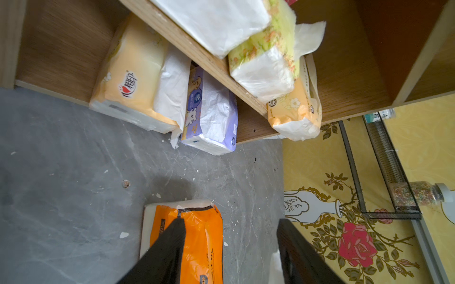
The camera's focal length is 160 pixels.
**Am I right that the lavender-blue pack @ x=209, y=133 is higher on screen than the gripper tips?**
Yes

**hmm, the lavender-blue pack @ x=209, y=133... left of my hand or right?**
Left

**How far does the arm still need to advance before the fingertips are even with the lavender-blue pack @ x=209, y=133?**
Around 15.4 cm

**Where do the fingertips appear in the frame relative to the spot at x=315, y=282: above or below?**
Above

